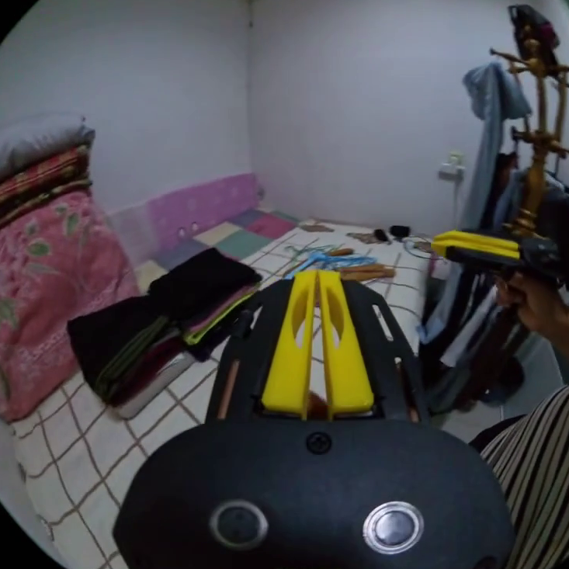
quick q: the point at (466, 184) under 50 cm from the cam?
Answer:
nope
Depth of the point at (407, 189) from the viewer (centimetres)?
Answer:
146.8 cm
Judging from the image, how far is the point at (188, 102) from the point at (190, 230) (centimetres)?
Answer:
117.6 cm
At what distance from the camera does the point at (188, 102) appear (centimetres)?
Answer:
140.8 cm
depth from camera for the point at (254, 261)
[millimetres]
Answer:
1521 mm
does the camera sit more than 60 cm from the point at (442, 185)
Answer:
yep
